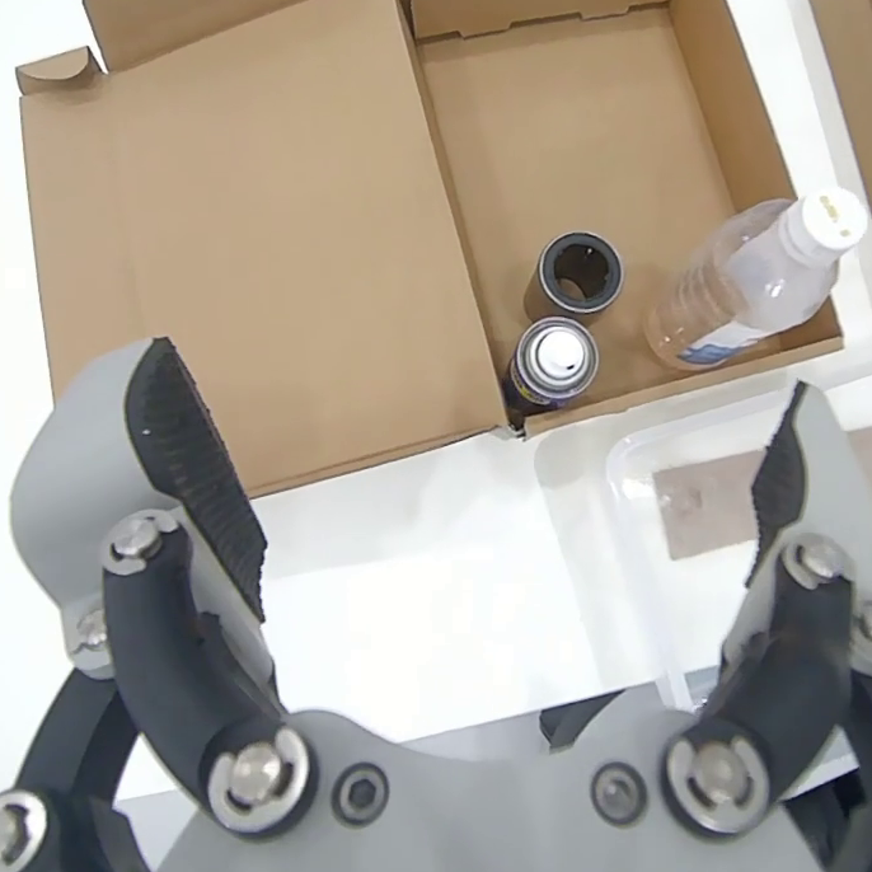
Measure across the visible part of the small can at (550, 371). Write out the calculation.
Actual size ≈ 4.4 cm
Opposite edges: (532, 326), (563, 404)
Size in pixels = sqrt((563 - 532)^2 + (404 - 326)^2) = 84 px
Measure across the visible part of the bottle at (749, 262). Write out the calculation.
Actual size ≈ 6.1 cm
Opposite edges: (728, 220), (783, 329)
Size in pixels = sqrt((783 - 728)^2 + (329 - 220)^2) = 122 px
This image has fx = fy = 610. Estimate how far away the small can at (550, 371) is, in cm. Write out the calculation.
Distance from the camera = focal length * actual size / size in pixels = 610 * 4.4 / 84 = 32.0 cm
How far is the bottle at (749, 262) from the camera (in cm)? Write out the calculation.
Distance from the camera = focal length * actual size / size in pixels = 610 * 6.1 / 122 = 30.5 cm
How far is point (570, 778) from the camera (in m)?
0.063
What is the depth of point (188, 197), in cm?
38.5
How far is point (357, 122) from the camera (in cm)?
37.7
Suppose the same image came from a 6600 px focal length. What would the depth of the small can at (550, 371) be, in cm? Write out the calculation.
Distance from the camera = focal length * actual size / size in pixels = 6600 * 4.4 / 84 = 345.7 cm
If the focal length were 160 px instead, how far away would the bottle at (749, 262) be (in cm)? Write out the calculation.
Distance from the camera = focal length * actual size / size in pixels = 160 * 6.1 / 122 = 8.0 cm
